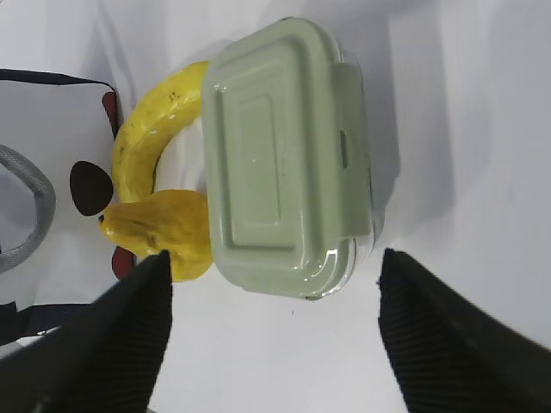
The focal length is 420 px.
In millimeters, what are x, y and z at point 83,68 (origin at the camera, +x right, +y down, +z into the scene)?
(-243, -153, 533)

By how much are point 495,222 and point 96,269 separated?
35.9 cm

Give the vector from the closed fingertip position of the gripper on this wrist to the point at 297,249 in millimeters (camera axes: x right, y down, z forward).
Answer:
(11, 4, 94)

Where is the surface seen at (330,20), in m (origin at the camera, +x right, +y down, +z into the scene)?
(0.034, -0.110, 0.273)

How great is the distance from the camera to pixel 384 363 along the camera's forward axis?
25.1cm

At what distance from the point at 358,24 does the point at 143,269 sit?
213mm

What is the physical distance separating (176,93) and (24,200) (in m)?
0.148

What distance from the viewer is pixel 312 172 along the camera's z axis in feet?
0.685

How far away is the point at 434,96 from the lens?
0.743 feet

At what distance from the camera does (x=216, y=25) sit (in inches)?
13.84

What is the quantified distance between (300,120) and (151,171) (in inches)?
9.58

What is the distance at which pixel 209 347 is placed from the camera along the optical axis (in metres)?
0.371

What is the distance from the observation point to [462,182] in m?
0.217

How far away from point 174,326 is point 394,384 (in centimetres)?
23.3

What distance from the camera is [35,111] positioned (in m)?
0.408

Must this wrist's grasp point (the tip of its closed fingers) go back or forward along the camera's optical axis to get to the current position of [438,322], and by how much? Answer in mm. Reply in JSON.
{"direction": "back", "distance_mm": 37}

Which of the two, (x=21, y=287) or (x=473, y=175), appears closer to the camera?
(x=473, y=175)

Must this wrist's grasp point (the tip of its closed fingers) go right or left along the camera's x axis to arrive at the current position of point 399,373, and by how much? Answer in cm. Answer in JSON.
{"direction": "right", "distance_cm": 3.2}

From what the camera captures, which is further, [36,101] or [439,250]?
[36,101]

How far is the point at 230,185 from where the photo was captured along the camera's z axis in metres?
0.250

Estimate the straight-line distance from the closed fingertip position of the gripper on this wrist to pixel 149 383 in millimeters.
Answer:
41

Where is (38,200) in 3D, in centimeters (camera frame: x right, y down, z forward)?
(-19.4, 0.8, 34.6)

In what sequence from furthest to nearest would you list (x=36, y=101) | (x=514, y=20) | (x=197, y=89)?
(x=36, y=101) → (x=197, y=89) → (x=514, y=20)

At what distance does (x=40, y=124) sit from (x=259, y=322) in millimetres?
279

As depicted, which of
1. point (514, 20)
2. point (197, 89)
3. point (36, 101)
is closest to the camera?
point (514, 20)

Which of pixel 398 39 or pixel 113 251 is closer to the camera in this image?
pixel 398 39

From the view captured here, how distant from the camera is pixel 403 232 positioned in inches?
9.45
